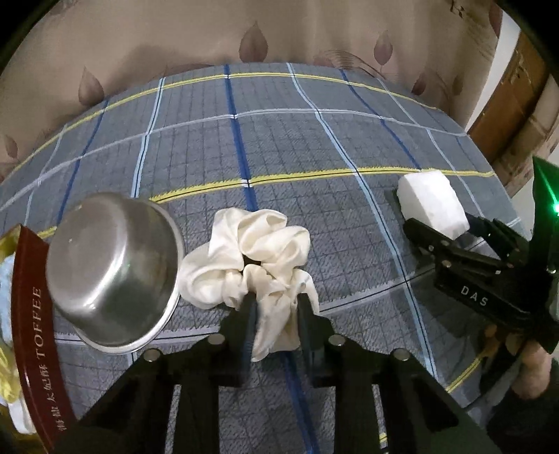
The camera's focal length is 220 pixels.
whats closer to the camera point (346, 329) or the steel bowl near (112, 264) The steel bowl near (112, 264)
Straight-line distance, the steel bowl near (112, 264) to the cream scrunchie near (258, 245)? Approx. 85 mm
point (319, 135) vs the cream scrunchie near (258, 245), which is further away Point (319, 135)
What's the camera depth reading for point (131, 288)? Approx. 99 mm
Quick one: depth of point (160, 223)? Approx. 138 mm
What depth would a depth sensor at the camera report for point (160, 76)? Approx. 234 mm
